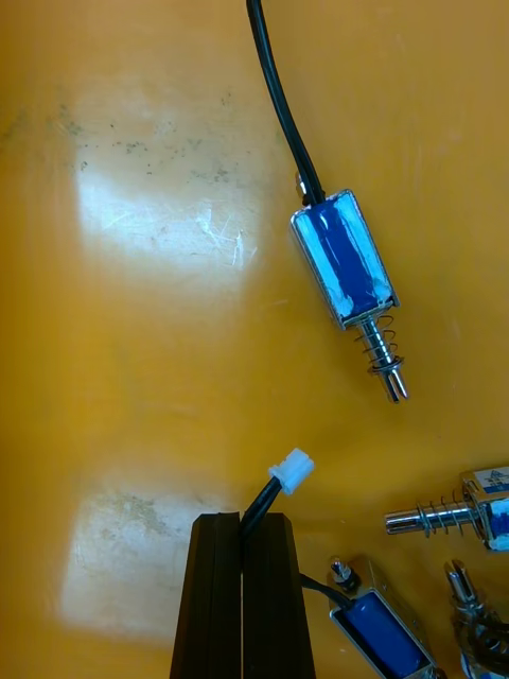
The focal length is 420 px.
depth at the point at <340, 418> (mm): 116
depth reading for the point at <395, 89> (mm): 102
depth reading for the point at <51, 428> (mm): 126
